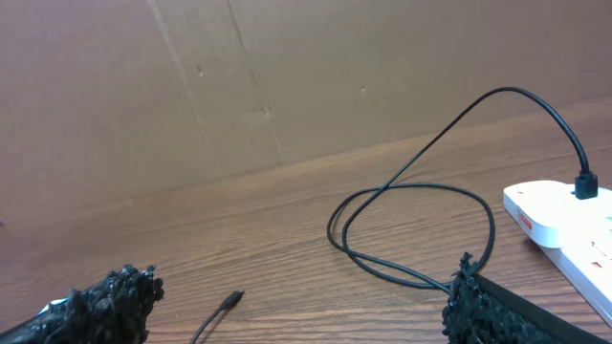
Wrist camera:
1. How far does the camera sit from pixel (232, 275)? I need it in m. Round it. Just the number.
0.39
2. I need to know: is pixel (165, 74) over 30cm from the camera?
yes
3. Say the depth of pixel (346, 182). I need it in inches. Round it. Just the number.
21
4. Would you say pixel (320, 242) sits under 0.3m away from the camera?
no
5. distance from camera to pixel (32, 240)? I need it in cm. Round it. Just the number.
69
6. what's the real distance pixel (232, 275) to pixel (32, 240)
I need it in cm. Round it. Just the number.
61
